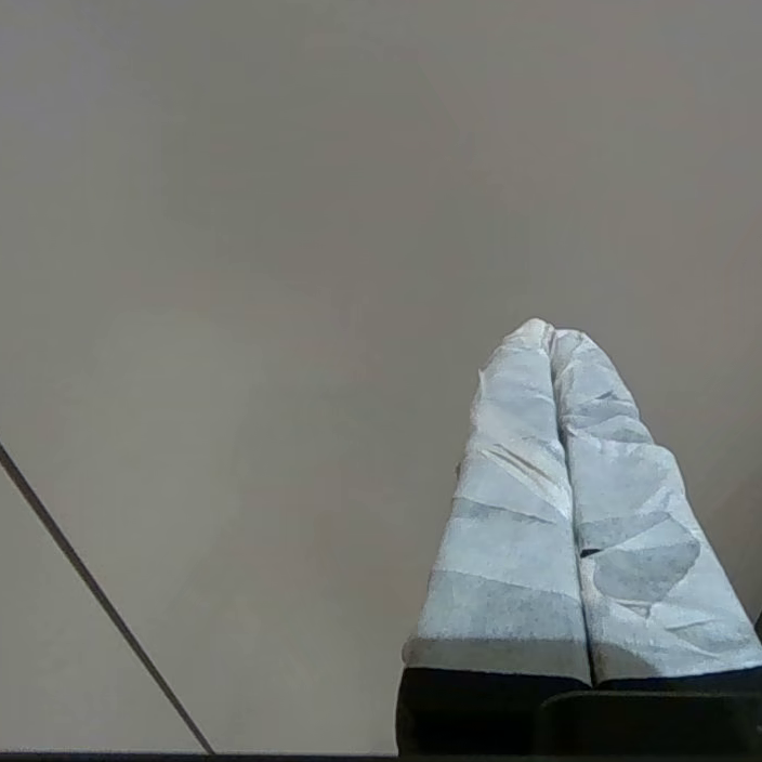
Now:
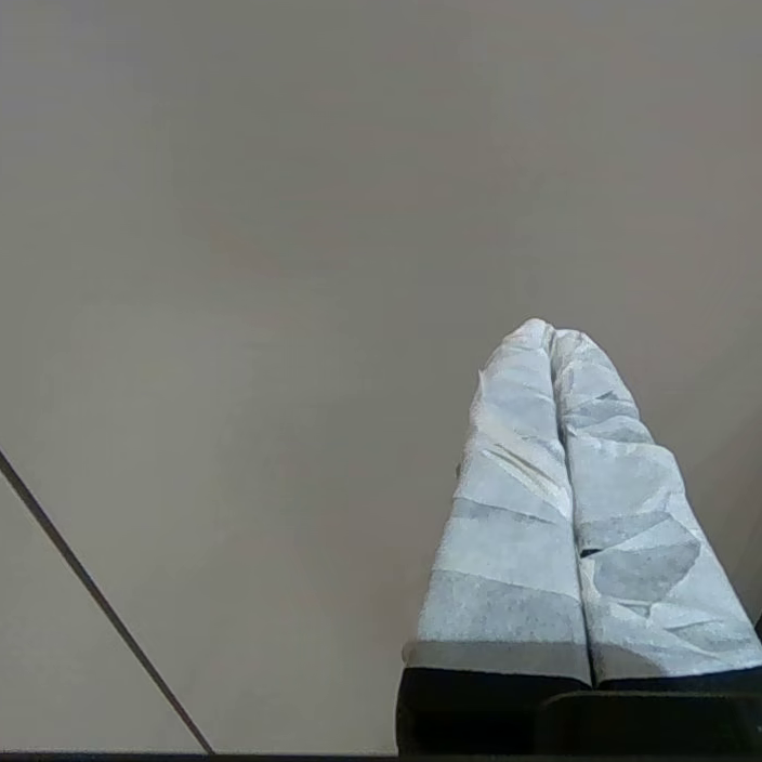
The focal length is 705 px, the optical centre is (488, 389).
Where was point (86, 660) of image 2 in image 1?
[122, 722]
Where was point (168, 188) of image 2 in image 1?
[206, 364]
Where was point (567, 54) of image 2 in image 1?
[541, 240]
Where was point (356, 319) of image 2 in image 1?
[362, 445]
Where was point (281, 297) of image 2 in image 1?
[298, 434]
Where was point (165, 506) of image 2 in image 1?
[195, 598]
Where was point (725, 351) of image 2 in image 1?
[691, 443]
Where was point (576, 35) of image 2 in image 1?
[548, 226]
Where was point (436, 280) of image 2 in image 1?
[431, 411]
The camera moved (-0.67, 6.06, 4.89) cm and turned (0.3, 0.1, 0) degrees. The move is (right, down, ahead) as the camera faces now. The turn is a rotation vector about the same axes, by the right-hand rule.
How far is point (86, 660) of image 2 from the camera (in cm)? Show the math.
Match in image 1: (122, 722)
Lens distortion: small
Without the rotation = (122, 722) rotated by (-0.3, -0.1, 0) degrees = (120, 727)
Disparity in y = 727 - 660 = 67 px
Pixels from centre = 727 - 389 = 338 px
Depth = (focal length × move down - pixels from centre × move ahead) / disparity = (705 × 6.06 - 338 × 4.89) / 67 = (4272.3 - 1652.82) / 67 = 2619.48 / 67 = 39.1 cm
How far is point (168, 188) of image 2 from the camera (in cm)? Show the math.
Match in image 1: (206, 364)
Lens distortion: small
Without the rotation = (206, 364) rotated by (-0.3, -0.1, 0) degrees = (205, 368)
Disparity in y = 368 - 188 = 180 px
Pixels from centre = 368 - 389 = -21 px
Depth = (focal length × move down - pixels from centre × move ahead) / disparity = (705 × 6.06 - (-21) × 4.89) / 180 = (4272.3 - (-102.69)) / 180 = 4374.99 / 180 = 24.3 cm
